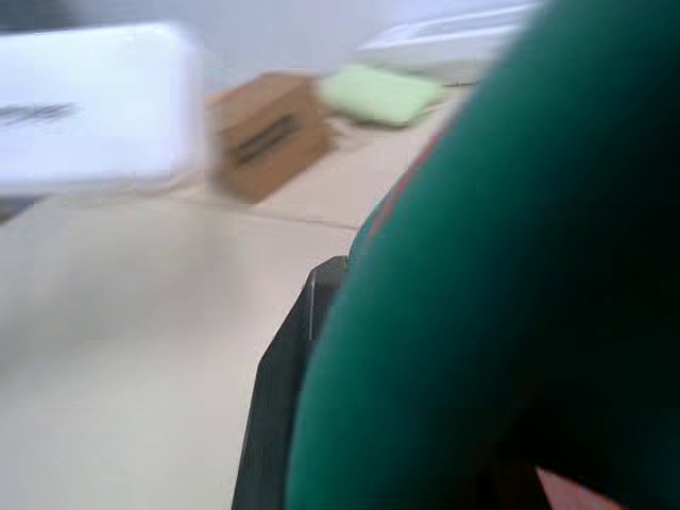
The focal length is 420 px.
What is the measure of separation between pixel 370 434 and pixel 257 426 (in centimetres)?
2.1

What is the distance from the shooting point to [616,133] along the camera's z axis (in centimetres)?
4.5

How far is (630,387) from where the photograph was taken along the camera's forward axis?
55mm

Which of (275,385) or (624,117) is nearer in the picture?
(624,117)

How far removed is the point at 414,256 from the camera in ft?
0.18

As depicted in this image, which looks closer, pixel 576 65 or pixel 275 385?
pixel 576 65

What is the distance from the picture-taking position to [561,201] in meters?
0.05

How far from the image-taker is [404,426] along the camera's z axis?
5.6 cm

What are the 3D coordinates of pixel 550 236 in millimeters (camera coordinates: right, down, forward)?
(26, -2, 49)

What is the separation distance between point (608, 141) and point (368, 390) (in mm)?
42

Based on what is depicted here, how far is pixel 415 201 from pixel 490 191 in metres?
0.01

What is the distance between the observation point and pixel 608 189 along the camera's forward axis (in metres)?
0.05

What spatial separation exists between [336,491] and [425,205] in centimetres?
4.2

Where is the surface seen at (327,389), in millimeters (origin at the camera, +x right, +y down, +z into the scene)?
(-1, 20, 61)

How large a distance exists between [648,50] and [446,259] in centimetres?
3.1

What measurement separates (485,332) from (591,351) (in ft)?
0.05

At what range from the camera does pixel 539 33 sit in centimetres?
4.6

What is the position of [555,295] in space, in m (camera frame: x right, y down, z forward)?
(0.027, 0.005, 0.051)

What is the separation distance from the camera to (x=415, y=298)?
0.06 m

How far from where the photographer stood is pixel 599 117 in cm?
4.5
